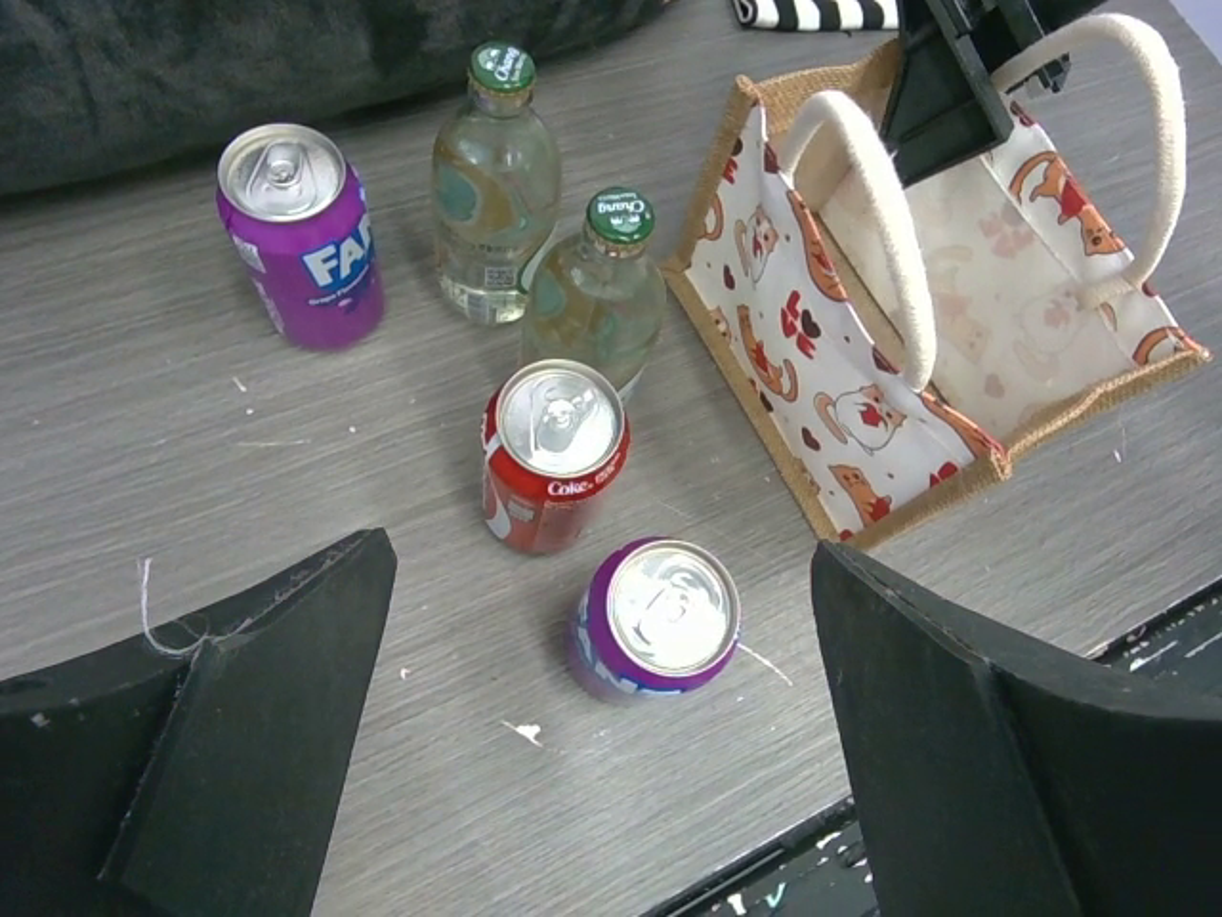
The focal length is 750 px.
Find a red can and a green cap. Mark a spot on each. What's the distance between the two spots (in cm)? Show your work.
Red can: at (554, 421), depth ≈ 31.2 cm
Green cap: at (503, 67), depth ≈ 30.3 cm
Difference across the image ≈ 14.5 cm
Depth difference = 31.2 - 30.3 = 0.9 cm
Straight-line distance = √(difference across the image² + depth difference²) = √(14.5² + 0.9²) = 14.5 cm
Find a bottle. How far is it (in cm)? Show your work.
Pixel: (493, 151)
Edge pixels: (432, 183), (560, 183)
Apparent size = 560 - 432 = 128 px
Physical size ≈ 6.0 cm
Depth = focal length · physical size / apparent size = 750 · 6.0 / 128 = 35.2 cm
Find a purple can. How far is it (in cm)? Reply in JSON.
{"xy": [291, 199], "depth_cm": 33.0}
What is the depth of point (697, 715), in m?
0.393
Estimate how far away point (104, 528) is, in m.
0.375
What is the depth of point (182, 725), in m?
0.076
